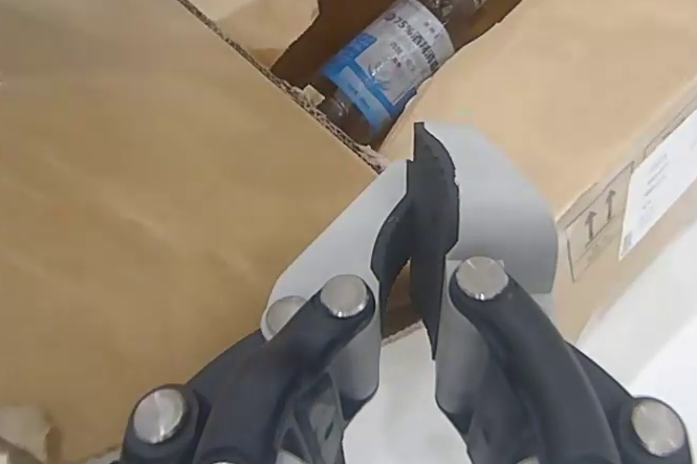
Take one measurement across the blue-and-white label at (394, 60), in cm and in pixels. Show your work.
True size ~ 8.6 cm
Endpoints: (350, 100), (440, 20)
Size in the image = sqrt((440 - 350)**2 + (100 - 20)**2) = 120 px
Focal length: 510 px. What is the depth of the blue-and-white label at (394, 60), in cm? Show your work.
Depth = focal length * true size / size in the image = 510 * 8.6 / 120 = 36.5 cm
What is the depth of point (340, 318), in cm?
8.3
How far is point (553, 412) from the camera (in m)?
0.067
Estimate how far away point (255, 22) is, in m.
0.283
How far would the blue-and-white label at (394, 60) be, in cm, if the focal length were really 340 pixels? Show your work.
Depth = focal length * true size / size in the image = 340 * 8.6 / 120 = 24.4 cm
